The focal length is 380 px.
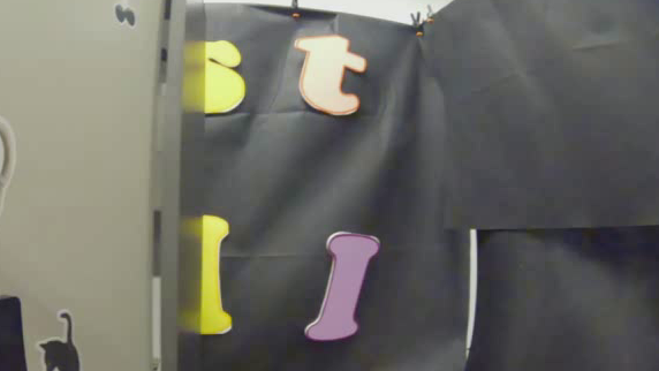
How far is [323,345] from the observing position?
82.9 centimetres

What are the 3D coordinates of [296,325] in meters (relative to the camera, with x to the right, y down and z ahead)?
(-0.063, 0.370, 0.815)

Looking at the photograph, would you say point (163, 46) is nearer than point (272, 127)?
Yes

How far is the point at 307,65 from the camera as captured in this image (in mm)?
944

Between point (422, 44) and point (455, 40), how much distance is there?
16.7 cm

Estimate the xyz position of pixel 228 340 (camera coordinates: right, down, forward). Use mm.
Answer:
(-215, 402, 754)

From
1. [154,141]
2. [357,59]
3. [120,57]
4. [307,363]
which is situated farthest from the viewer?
[357,59]

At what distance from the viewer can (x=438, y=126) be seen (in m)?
1.015

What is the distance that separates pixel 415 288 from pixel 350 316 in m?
0.190

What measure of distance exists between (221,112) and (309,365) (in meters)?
0.733

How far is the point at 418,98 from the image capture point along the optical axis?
3.339 feet

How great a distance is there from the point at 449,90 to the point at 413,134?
18.3 cm

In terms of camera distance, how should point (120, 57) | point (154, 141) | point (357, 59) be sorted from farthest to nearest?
point (357, 59) > point (154, 141) > point (120, 57)

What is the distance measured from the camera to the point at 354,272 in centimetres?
87.5

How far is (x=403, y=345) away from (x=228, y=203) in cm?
61.0

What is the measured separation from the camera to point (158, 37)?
294 millimetres

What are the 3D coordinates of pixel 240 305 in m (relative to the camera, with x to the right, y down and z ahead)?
(-0.194, 0.310, 0.779)

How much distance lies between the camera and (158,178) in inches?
10.85

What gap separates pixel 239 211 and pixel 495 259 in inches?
23.91

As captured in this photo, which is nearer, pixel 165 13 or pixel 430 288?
pixel 165 13

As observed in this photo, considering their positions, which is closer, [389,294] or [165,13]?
[165,13]

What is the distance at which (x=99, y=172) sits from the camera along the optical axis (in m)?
0.201

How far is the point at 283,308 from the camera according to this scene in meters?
0.812
